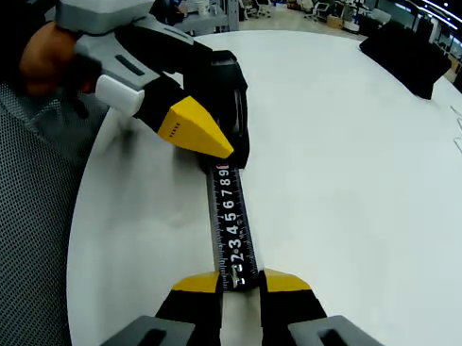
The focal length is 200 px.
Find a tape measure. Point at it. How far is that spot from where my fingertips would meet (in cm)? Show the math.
Where the fingertips would meet: pixel (241, 269), depth ≈ 12.5 cm
Tape measure: pixel (232, 242), depth ≈ 12.4 cm
Forward = object depth - fingertip depth = 12.4 - 12.5 = -0.1 cm
Right of the fingertips ≈ -0.6 cm
Down from the fingertips ≈ -2.0 cm
Distance = √(forward² + right² + down²) = √((-0.1)² + (-0.6)² + (-2.0)²) = 2.1 cm
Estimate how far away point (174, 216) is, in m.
0.15
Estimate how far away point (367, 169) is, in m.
0.17
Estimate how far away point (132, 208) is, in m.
0.16
